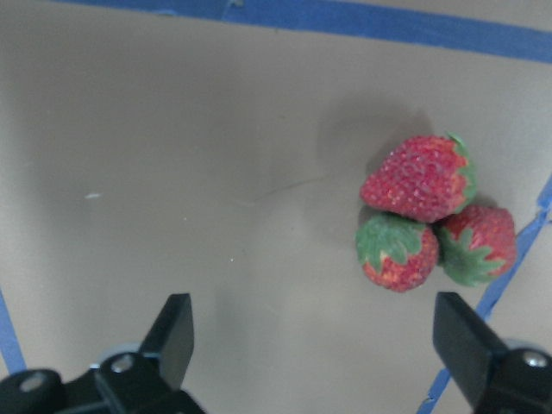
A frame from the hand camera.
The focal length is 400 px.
Query: Should the end effector go left or right so it's aligned with the strawberry at (424, 181)?
Result: right
